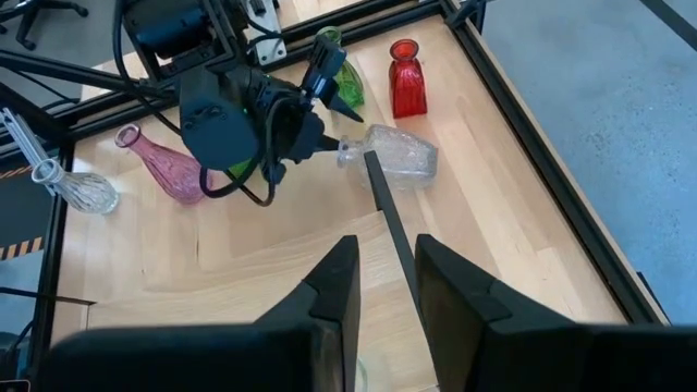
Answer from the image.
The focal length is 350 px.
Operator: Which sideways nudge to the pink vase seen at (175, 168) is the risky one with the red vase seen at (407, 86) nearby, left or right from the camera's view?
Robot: Right
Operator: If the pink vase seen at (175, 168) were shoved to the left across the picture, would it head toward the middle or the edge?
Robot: The edge
